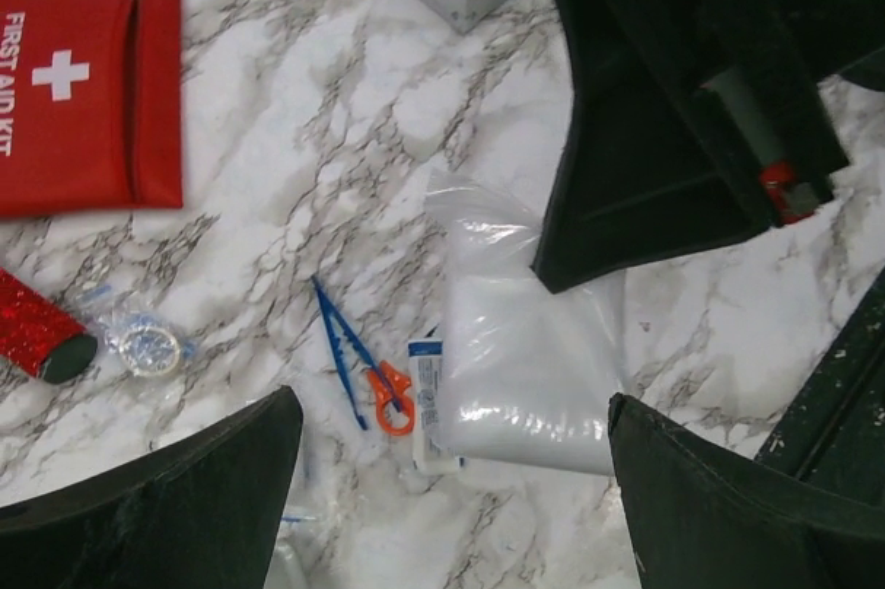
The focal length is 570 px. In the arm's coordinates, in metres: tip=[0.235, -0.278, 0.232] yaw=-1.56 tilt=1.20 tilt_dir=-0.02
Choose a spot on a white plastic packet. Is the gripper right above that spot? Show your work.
White plastic packet: at (532, 356)
Spot straight below the gripper: (441, 438)
Gap right in the image ~ 0.032 m
Gap up in the image ~ 0.030 m
Image right, in the arm's axes = (cos(yaw), sin(yaw)) = (cos(-1.56), sin(-1.56)) = (0.011, -1.000)
Image up, in the arm's axes = (-sin(yaw), cos(yaw)) = (1.000, 0.011)
Move = gap right * image right + gap up * image up = 0.032 * (0.011, -1.000) + 0.030 * (1.000, 0.011) = (0.030, -0.032) m
Goal = tip + move = (0.235, -0.278) + (0.030, -0.032) = (0.265, -0.310) m
Length of the move = sqrt(0.030**2 + (-0.032)**2) = 0.044 m
Lined up (within 0.02 m)? 0.044 >= 0.02, so no
